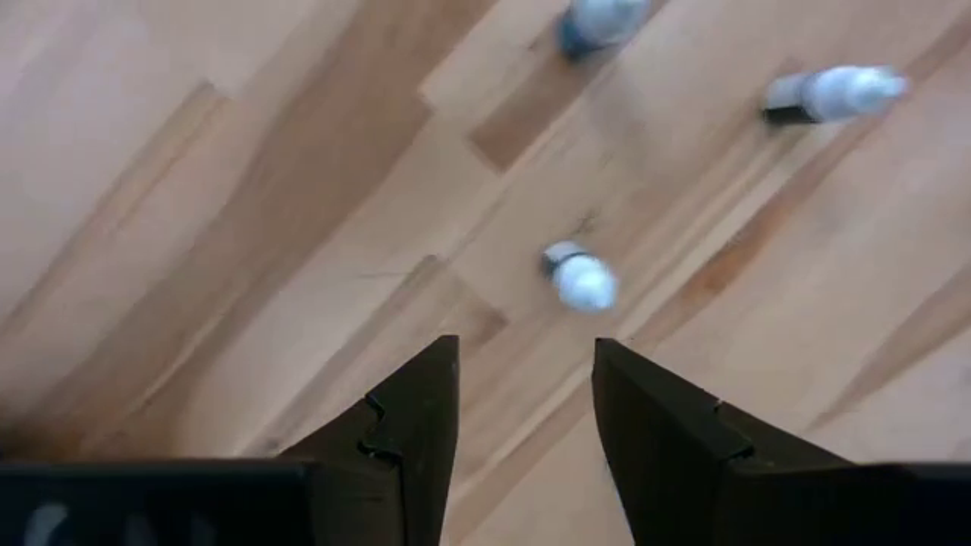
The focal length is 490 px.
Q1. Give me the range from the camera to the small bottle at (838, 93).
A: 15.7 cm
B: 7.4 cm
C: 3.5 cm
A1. A

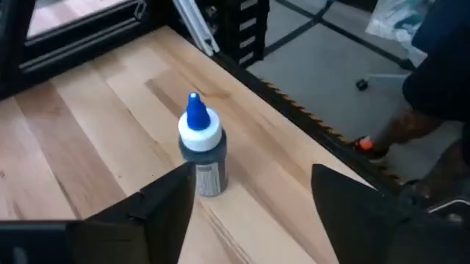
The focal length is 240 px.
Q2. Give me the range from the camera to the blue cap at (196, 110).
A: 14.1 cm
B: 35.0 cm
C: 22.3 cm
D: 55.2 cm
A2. A

